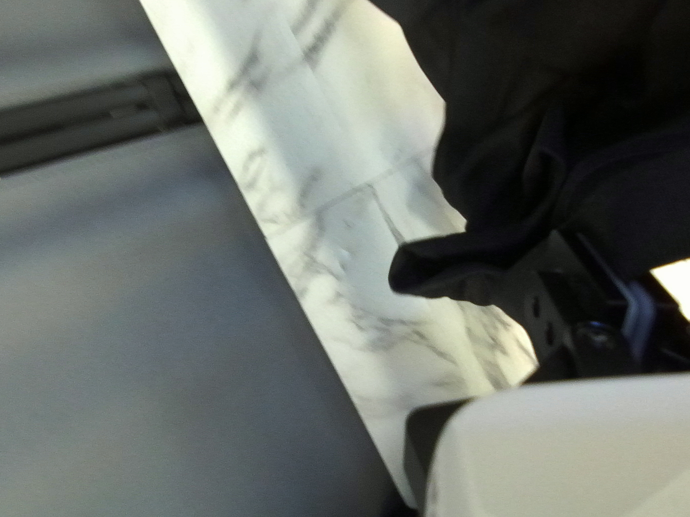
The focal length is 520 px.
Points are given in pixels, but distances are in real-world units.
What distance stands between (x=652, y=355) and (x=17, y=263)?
431 mm

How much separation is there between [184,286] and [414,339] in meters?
0.212

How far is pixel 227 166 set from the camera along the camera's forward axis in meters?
0.525

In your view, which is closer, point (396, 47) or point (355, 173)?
point (396, 47)

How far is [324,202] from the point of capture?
1.391ft

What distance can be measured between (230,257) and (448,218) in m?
0.242

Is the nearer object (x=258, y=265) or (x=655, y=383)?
(x=655, y=383)

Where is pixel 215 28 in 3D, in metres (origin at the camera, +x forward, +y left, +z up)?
(0.425, 0.103, 0.184)

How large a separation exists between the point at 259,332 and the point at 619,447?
1.494 ft

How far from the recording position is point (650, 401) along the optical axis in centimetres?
7.2

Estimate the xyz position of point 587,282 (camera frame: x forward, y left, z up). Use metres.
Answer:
(0.122, -0.058, -0.006)

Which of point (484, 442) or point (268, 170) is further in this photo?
point (268, 170)

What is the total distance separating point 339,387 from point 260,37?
331mm

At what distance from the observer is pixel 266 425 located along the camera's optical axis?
486 mm

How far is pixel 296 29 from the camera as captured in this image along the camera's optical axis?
14.48 inches

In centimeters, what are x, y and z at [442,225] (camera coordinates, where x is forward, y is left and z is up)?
(35.2, -6.6, 2.2)

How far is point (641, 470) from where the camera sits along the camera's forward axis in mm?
62

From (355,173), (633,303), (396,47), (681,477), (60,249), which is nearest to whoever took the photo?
(681,477)

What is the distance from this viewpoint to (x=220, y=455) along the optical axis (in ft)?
1.492

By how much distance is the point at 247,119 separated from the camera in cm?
44.6

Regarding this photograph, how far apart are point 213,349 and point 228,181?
166 mm

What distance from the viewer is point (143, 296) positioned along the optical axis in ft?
1.476

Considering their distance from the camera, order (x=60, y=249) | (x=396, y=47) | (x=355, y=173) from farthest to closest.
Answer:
(x=60, y=249) > (x=355, y=173) > (x=396, y=47)
